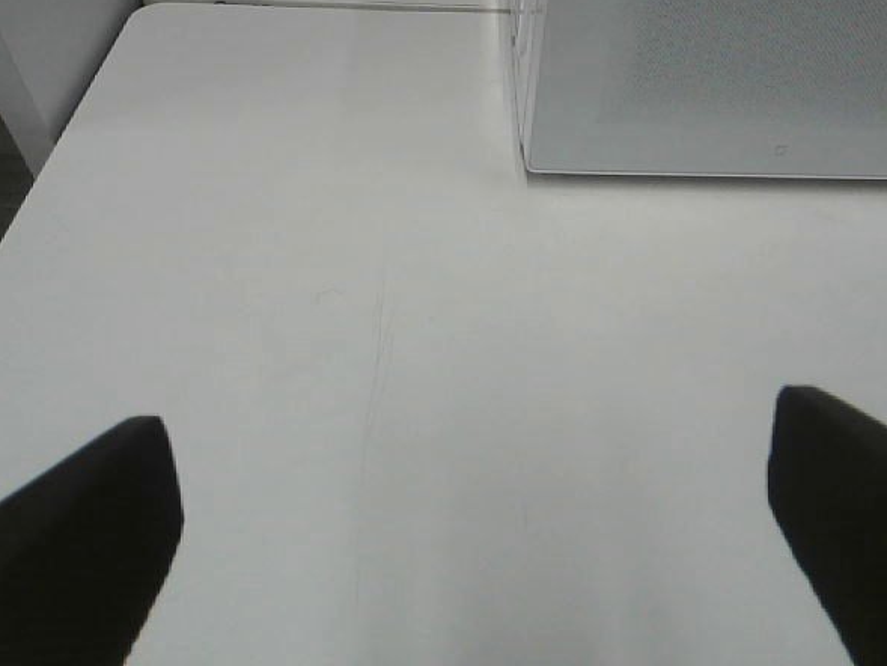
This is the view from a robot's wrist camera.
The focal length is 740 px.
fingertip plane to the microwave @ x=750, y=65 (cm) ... 37.1
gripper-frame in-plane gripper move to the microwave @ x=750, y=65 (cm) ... right: 17.4 and up: 2.7
